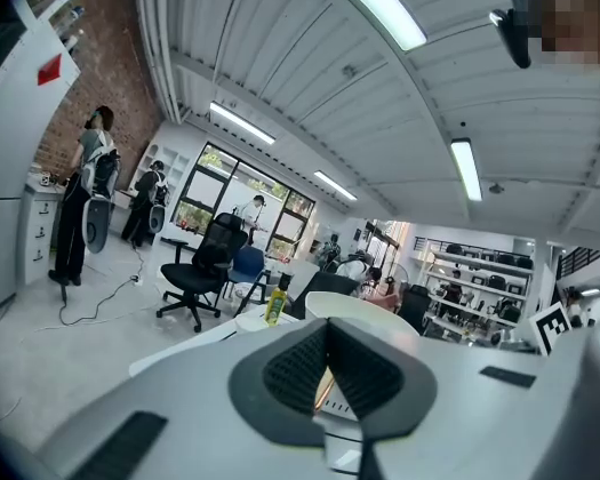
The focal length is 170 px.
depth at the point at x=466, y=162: 122 centimetres.
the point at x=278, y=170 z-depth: 425 centimetres.
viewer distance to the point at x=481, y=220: 225 centimetres.
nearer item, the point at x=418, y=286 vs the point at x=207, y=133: The point at x=418, y=286.
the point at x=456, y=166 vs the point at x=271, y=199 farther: The point at x=271, y=199.
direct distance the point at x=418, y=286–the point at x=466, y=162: 216 centimetres.
